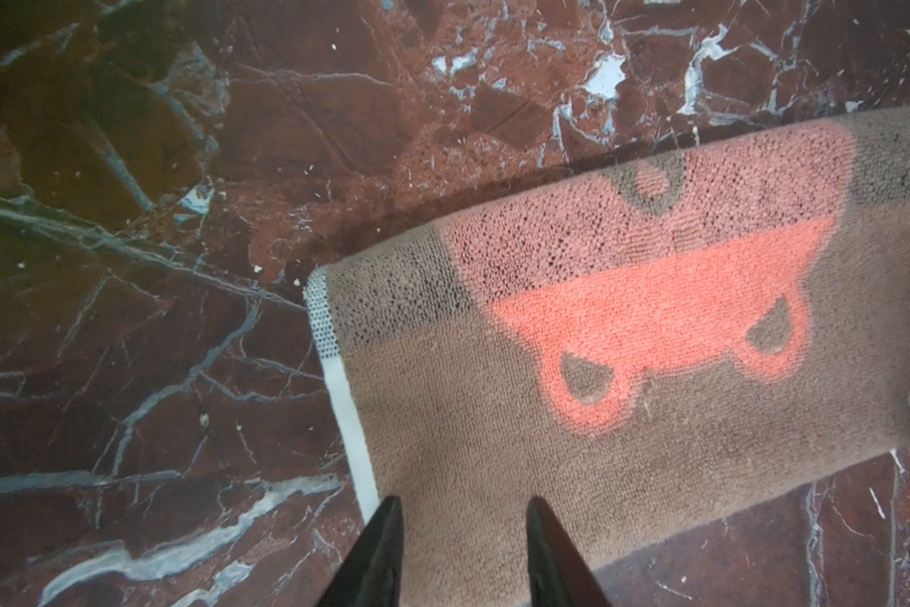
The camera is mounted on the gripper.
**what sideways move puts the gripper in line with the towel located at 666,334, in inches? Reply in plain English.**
The TCP must translate sideways to align with the towel located at 666,334, by 3.1 in right.

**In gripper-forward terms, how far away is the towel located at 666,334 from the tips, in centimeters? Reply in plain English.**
The gripper's remaining advance to be level with the towel located at 666,334 is 5.8 cm.

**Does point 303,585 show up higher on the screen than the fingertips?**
No.

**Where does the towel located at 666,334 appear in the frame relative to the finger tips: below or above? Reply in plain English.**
The towel located at 666,334 appears above the finger tips in the frame.

